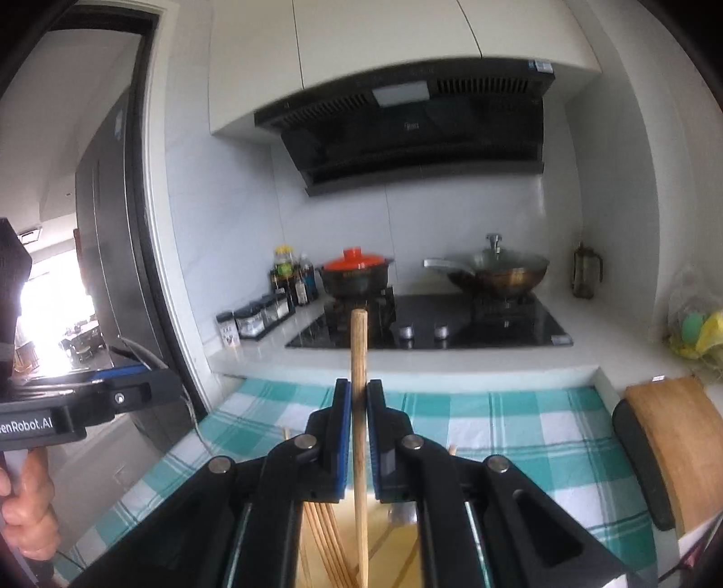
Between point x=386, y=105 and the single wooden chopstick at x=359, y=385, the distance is 35 inches.
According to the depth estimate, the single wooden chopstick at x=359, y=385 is 5 inches from the camera.
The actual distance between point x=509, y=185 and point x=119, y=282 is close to 60 inches.
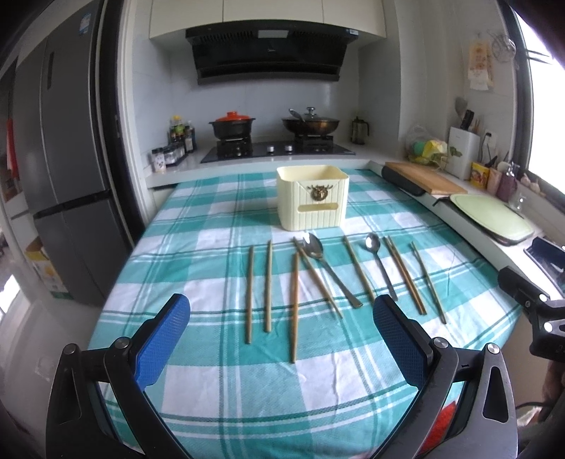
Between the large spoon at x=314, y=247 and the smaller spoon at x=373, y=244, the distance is 5 inches.
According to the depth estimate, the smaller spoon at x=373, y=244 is 18 inches from the camera.
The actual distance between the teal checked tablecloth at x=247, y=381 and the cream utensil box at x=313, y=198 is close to 15 inches.
